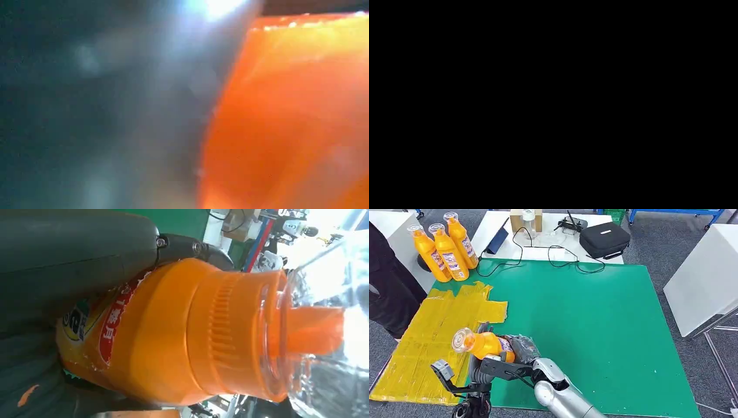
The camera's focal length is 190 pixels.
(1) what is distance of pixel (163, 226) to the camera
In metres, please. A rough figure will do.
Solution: 0.50
